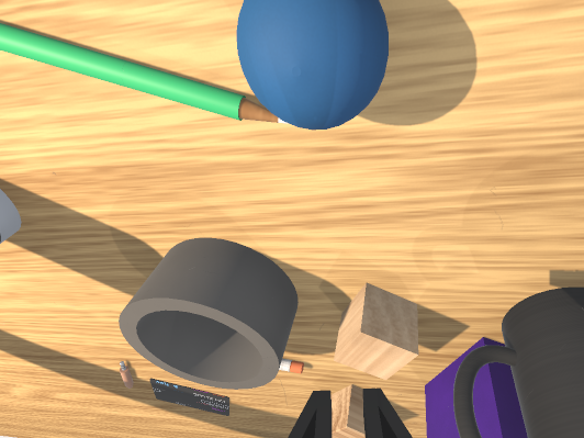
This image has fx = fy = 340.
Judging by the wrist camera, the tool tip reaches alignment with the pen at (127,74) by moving up.
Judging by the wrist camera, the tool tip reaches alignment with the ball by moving up.
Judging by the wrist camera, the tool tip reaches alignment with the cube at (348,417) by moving down.
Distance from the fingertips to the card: 0.350 m.
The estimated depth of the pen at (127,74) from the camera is 0.136 m.
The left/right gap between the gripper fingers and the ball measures 0.008 m to the left.
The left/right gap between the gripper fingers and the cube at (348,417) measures 0.006 m to the right.
